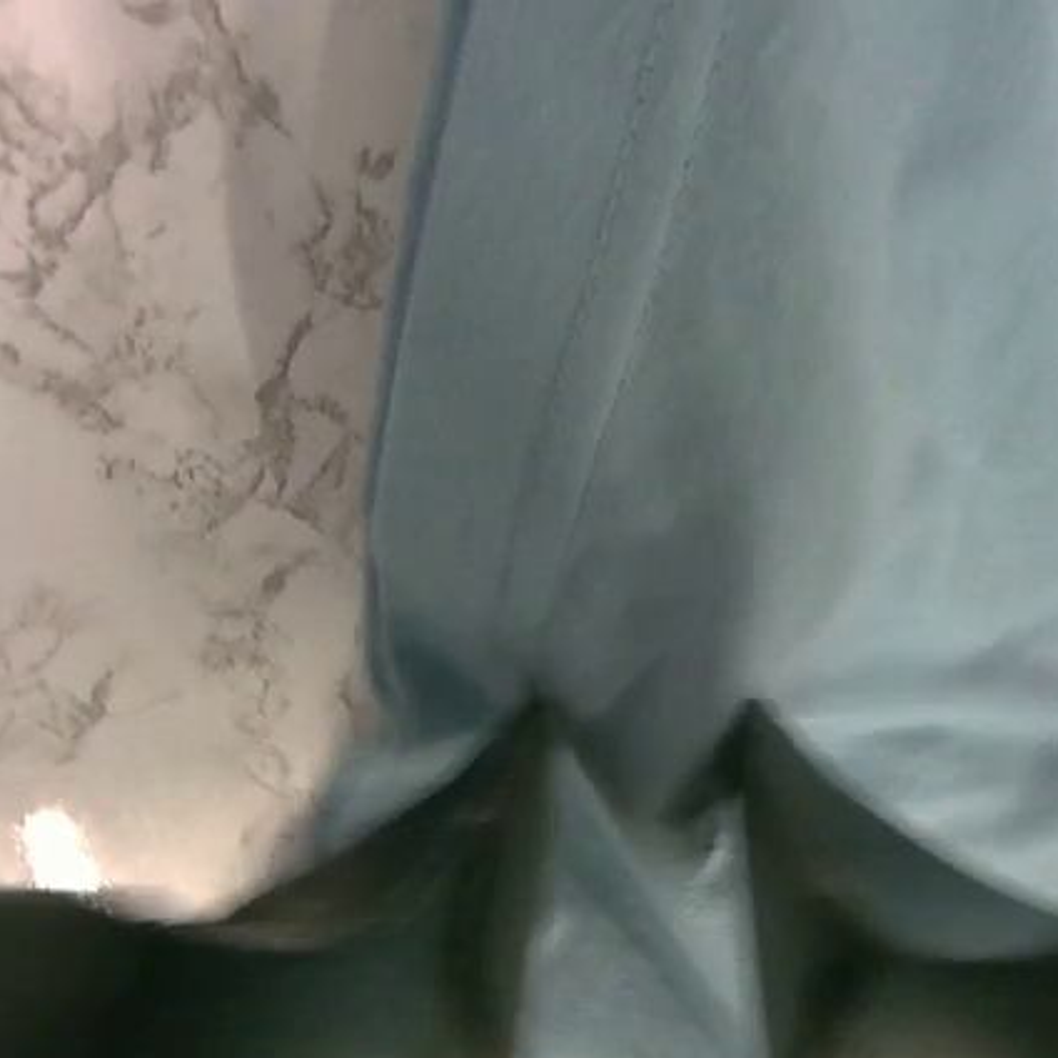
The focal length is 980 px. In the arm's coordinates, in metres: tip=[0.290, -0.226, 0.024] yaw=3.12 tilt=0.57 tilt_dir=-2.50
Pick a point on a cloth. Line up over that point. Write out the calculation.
Cloth: at (929, 375)
Spot straight below the gripper: (613, 695)
Error right in the picture ≈ 0.055 m
Error up in the picture ≈ 0.044 m
Picture right, in the arm's axes = (cos(yaw), sin(yaw)) = (cos(3.12), sin(3.12)) = (-1.000, 0.022)
Picture up, in the arm's axes = (-sin(yaw), cos(yaw)) = (-0.022, -1.000)
Move = error right × picture right + error up × picture up = 0.055 × (-1.000, 0.022) + 0.044 × (-0.022, -1.000) = (-0.056, -0.043) m
Goal = tip + move = (0.290, -0.226) + (-0.056, -0.043) = (0.234, -0.269) m
Distance to move = √((-0.056)² + (-0.043)²) = 0.071 m
Lined up before the move (within 0.02 m)? 0.071 ≥ 0.02, so no
